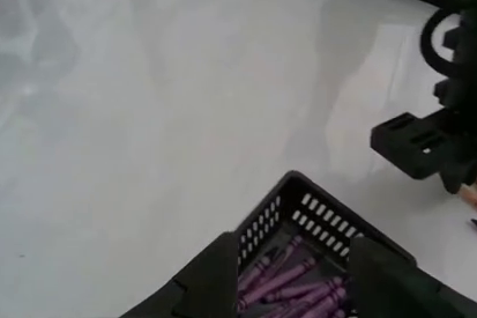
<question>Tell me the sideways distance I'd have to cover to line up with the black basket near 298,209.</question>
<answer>2 centimeters right</answer>
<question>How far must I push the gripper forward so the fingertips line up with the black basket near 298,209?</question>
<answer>about 18 centimeters</answer>
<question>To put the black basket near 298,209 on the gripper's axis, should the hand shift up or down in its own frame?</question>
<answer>down</answer>
